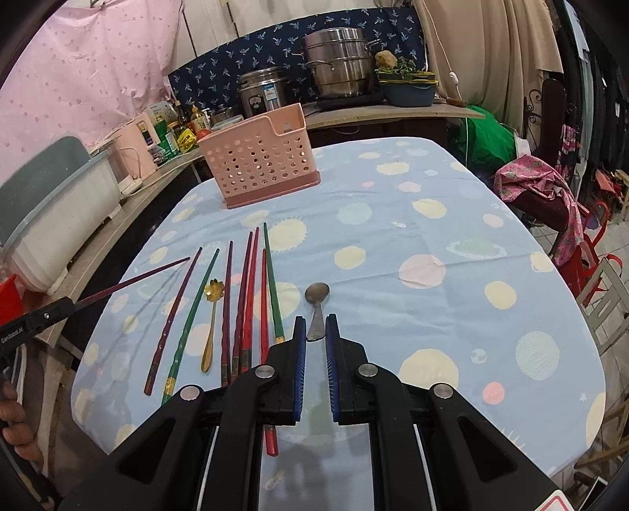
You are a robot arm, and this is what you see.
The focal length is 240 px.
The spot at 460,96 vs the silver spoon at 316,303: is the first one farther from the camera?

Yes.

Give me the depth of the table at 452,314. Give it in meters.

About 0.187 meters.

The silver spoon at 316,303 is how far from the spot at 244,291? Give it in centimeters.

About 8.7 centimeters.

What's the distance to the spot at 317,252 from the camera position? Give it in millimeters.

About 285 millimeters.

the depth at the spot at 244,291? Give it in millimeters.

About 265 millimeters.

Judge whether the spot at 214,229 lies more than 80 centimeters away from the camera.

No.

